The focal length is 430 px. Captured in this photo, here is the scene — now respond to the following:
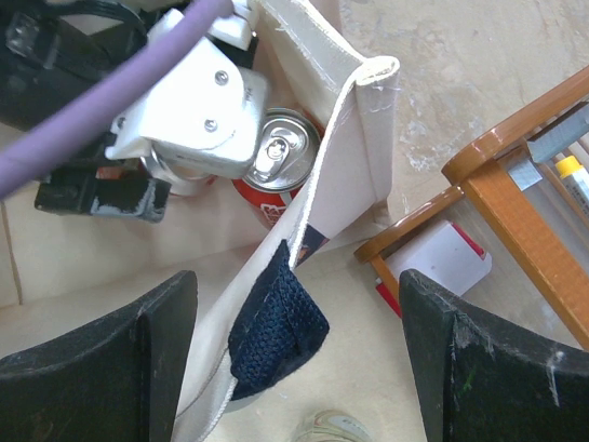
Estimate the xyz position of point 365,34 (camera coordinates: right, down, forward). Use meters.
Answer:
(0.067, -0.176, 0.401)

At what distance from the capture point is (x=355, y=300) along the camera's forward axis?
0.347 m

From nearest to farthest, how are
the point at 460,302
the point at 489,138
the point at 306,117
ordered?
the point at 460,302
the point at 489,138
the point at 306,117

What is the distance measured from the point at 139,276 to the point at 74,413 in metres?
0.306

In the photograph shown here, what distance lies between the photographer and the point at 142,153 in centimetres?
17.8

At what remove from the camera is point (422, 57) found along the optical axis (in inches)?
15.42

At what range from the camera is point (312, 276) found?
1.162ft

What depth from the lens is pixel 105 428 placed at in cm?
7.9

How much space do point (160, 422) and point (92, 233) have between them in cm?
30.1

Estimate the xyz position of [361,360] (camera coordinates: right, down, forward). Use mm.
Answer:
(54, 112, 336)

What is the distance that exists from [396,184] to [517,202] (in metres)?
0.173

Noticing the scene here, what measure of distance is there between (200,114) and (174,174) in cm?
4.4

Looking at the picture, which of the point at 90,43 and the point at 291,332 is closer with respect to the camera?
the point at 291,332

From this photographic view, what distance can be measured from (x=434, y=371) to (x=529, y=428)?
4.5 centimetres

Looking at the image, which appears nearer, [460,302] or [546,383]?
[546,383]

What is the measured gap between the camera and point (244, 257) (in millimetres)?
351

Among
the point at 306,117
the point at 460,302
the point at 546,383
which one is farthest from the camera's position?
the point at 306,117

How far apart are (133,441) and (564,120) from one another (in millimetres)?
217

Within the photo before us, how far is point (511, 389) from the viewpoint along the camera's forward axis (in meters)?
0.069

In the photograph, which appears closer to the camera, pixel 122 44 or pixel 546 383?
pixel 546 383

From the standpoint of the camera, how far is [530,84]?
378 mm

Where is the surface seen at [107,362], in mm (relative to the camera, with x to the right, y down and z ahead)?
(-36, 27, 81)

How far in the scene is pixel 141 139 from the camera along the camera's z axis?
0.165 m
